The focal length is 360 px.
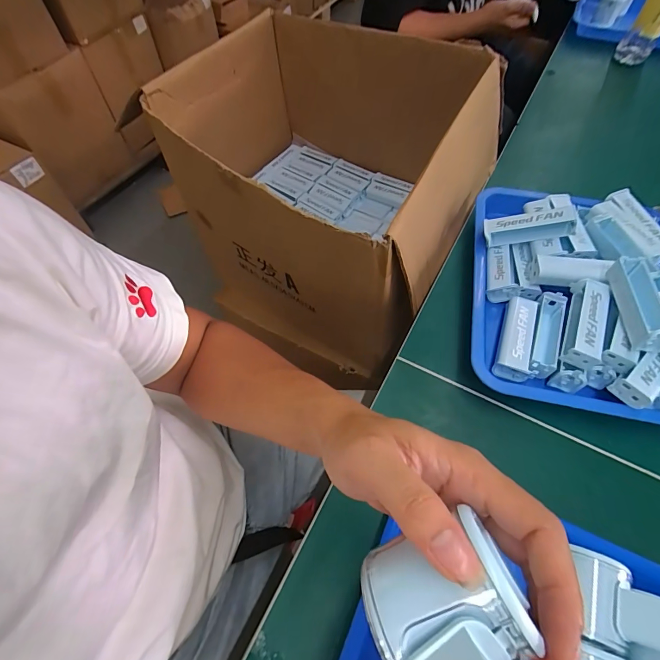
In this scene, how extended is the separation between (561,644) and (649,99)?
106.7 cm

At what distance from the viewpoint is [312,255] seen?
497 mm

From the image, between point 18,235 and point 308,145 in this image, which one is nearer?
point 18,235

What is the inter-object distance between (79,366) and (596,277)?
50.7 cm

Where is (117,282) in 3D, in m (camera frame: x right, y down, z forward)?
(-0.145, -0.033, 0.247)

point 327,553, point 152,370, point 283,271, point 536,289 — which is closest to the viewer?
point 152,370

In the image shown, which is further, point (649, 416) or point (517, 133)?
point (517, 133)

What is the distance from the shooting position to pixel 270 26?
27.85 inches

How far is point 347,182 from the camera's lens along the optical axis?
81.0 cm

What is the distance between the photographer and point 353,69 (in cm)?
76.1

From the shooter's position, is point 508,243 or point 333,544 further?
point 508,243

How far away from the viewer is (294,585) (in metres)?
0.33

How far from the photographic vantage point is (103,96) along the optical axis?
1499mm

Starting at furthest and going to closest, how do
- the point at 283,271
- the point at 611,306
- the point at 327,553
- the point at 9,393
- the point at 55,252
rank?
the point at 283,271, the point at 611,306, the point at 327,553, the point at 55,252, the point at 9,393

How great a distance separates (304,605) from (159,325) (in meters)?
0.28

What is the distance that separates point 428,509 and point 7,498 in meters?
0.19

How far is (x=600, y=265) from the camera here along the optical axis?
426 mm

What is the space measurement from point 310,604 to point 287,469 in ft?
0.72

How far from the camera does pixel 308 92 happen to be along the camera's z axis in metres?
0.90

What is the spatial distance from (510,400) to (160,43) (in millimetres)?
2162

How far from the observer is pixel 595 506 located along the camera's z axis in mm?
405

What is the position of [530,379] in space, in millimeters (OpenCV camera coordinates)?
(225, 56, 406)

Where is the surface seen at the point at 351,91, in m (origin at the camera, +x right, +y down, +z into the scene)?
(0.051, -0.552, 0.838)
